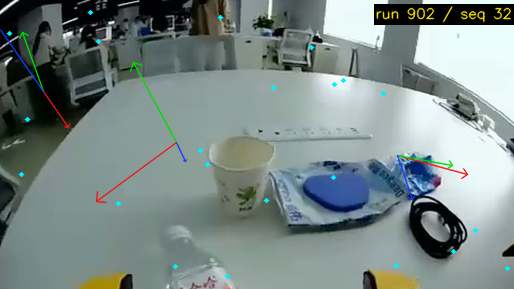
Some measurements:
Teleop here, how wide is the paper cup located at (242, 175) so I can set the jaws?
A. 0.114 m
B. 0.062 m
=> B.
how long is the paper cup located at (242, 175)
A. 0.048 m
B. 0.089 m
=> B.
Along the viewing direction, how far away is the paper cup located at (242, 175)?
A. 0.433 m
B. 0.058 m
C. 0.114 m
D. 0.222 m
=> D.
